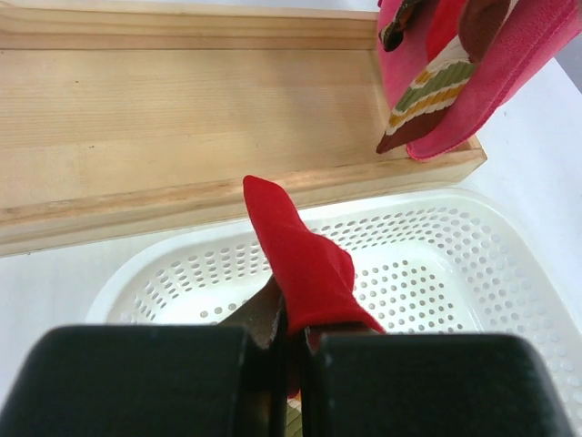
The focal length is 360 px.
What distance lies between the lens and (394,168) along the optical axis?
353 mm

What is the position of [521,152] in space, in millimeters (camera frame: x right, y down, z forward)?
(313, -93, 489)

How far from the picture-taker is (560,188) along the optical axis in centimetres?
47.9

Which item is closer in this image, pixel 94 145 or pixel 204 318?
pixel 204 318

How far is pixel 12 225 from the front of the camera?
24.5 cm

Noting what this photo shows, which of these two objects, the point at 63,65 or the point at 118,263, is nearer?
the point at 118,263

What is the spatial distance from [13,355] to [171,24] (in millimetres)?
338

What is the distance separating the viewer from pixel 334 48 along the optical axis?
0.473m

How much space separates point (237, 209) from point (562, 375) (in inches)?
12.02

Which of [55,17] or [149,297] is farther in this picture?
[55,17]

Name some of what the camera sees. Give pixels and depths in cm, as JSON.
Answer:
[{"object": "red sock", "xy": [305, 264], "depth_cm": 10.3}, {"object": "white basket", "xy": [382, 203], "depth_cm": 28.5}]

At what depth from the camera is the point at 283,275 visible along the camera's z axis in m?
0.102

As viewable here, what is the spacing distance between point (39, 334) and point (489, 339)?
12.55 inches

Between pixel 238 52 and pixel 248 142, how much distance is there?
0.435ft

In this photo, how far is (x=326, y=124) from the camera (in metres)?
0.417

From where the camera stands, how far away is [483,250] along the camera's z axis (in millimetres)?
337

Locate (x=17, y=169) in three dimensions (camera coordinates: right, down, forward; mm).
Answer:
(-242, -43, 306)

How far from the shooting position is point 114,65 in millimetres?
376
